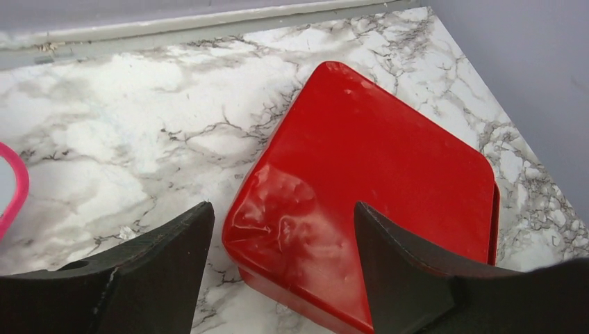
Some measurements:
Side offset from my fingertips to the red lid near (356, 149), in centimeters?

right: 5.1

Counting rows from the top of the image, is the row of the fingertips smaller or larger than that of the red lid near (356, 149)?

larger

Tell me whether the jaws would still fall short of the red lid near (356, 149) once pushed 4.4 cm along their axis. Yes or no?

yes

